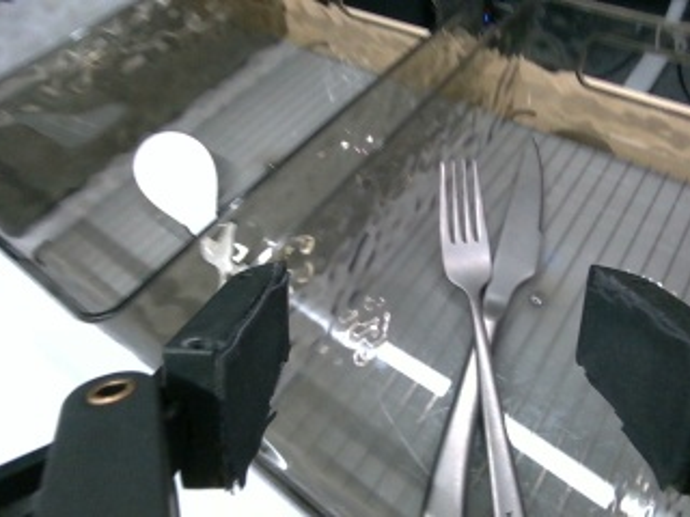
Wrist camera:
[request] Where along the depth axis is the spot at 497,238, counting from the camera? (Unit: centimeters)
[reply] I'd estimate 24.5 centimetres.
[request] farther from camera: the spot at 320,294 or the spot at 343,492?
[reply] The spot at 320,294 is further.
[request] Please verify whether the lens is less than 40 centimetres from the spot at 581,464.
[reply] yes
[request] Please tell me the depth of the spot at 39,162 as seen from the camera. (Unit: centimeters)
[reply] 29.0 centimetres or so.
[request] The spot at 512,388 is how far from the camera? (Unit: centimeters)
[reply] Around 20.1 centimetres.
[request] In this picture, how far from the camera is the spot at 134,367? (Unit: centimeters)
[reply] I'd estimate 23.4 centimetres.
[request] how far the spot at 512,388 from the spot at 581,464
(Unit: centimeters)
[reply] About 3.9 centimetres.
